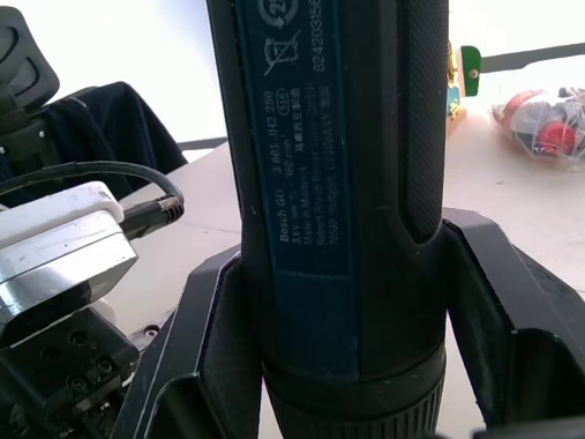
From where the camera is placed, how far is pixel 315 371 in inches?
3.07

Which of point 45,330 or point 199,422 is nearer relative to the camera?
point 199,422

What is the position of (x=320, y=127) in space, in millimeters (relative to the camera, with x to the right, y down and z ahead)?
(4, -13, 63)

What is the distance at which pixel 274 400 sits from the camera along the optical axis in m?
0.089

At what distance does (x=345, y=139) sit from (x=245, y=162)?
0.054ft

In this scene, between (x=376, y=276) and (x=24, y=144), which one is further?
(x=24, y=144)

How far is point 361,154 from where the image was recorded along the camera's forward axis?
0.063 meters

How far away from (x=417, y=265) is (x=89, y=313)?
0.137 m

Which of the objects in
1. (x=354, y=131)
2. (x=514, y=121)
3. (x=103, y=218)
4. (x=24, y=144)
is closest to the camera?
(x=354, y=131)

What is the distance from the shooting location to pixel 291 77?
0.204ft

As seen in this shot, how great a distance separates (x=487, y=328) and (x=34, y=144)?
956mm

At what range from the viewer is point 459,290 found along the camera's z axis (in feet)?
0.242

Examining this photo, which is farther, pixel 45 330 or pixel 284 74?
pixel 45 330

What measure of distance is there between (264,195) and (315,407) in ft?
0.132

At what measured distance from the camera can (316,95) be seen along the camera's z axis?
2.43 inches

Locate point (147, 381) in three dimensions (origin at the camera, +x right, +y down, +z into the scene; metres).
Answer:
(-0.020, 0.022, 0.061)

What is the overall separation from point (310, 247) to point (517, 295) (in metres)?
0.030

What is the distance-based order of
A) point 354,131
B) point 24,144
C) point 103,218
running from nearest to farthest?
point 354,131, point 103,218, point 24,144

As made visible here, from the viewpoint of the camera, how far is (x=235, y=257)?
85 millimetres

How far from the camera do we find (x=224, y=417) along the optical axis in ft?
0.210

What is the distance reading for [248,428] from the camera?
2.90 inches

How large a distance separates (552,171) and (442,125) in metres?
0.455

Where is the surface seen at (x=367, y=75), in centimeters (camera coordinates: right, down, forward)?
(1.0, -1.9, 6.0)
